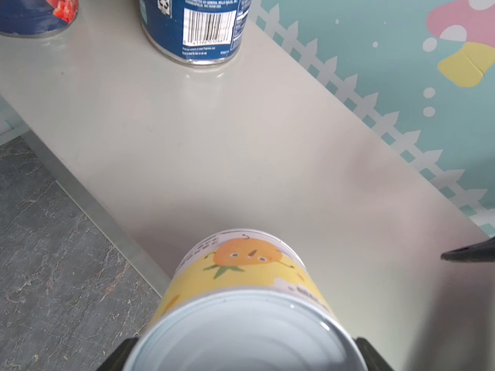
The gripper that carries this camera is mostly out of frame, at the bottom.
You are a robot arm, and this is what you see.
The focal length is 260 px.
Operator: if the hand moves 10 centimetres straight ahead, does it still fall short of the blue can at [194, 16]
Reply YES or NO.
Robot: YES
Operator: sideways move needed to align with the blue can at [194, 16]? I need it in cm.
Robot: Left by 3.2 centimetres
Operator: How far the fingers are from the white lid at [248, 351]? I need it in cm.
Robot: About 2.9 centimetres
